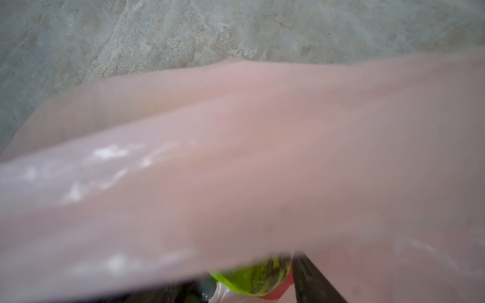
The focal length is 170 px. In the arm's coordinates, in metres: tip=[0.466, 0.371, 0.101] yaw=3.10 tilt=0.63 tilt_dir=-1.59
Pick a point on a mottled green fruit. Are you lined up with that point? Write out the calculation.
Mottled green fruit: pixel (255, 280)
Where the gripper would land if lowered vertically: (233, 229)
Offset right in the image ≈ 0.012 m
Offset up in the image ≈ -0.009 m
Image right, in the arm's axes = (cos(yaw), sin(yaw)) = (cos(3.10), sin(3.10)) = (-0.999, 0.042)
Image up, in the arm's axes = (-sin(yaw), cos(yaw)) = (-0.042, -0.999)
Move = offset right × image right + offset up × image up = 0.012 × (-0.999, 0.042) + (-0.009) × (-0.042, -0.999) = (-0.012, 0.009) m
New position = tip + move = (0.466, 0.371) + (-0.012, 0.009) = (0.454, 0.380) m
Distance to move = √((-0.012)² + 0.009²) = 0.015 m
Lined up (within 0.02 m)? 0.015 < 0.02, so yes
